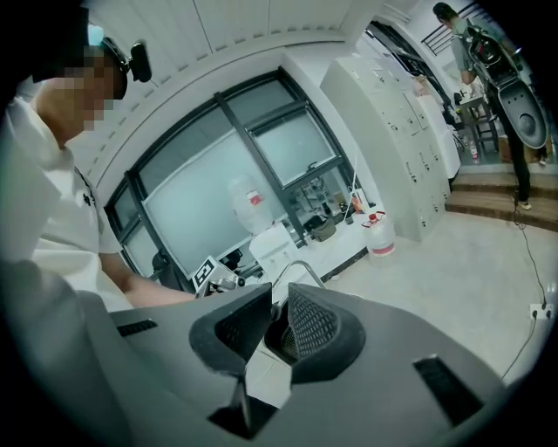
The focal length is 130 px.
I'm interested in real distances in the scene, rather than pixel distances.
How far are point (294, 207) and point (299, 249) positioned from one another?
503 mm

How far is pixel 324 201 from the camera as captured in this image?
5.592 ft

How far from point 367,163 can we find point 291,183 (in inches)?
32.92

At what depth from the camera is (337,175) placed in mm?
1629

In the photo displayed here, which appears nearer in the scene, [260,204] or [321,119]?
[260,204]

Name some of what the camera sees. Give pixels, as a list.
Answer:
- handle [296, 262]

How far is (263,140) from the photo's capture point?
53.81 inches

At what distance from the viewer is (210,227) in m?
1.47

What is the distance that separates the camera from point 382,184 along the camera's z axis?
3.598 feet

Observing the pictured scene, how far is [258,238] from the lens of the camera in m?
0.96

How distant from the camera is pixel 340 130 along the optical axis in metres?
1.20

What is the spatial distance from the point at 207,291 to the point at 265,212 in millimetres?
781

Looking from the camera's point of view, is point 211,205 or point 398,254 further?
point 211,205

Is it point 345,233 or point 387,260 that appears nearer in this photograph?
point 387,260

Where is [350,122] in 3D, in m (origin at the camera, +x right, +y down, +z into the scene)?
(0.696, -0.971, 1.010)

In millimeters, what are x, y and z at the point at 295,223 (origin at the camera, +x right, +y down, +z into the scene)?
(183, 9, 1447)

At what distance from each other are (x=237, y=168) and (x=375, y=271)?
1781 millimetres

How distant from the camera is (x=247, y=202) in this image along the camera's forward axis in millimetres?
890
